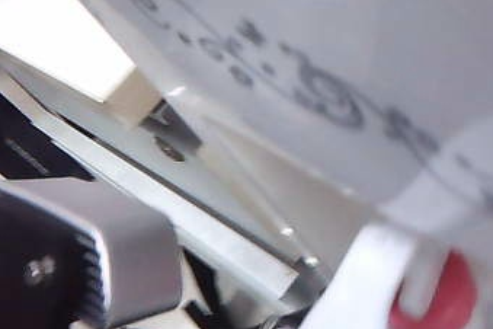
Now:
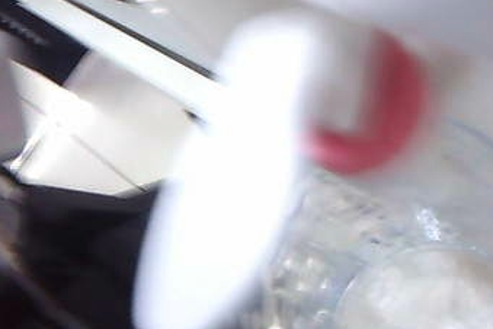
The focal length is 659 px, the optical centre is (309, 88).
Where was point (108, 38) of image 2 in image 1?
[138, 184]
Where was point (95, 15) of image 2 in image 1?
[128, 161]
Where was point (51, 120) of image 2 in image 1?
hidden
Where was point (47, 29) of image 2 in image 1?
[52, 160]
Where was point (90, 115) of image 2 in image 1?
hidden
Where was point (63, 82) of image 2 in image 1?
hidden
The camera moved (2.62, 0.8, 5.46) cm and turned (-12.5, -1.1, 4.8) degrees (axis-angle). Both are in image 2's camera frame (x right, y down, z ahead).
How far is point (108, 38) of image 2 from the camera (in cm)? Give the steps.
In image 1: (138, 184)
Lens distortion: small
Corrected for the turn = (138, 184) rotated by (12.5, 1.1, -4.8) degrees = (156, 53)
Parallax in x = 156 - 108 = 48 px
Pixels from centre = 156 - 309 = -153 px
Depth = (focal length · move right - pixels from centre · move ahead) / parallax = (659 · 2.62 - (-153) · 5.46) / 48 = (1726.58 - (-835.38)) / 48 = 2561.96 / 48 = 53.4 cm
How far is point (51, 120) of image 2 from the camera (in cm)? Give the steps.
In image 1: hidden, so can't triangulate
Estimated depth ≈ 147.9 cm
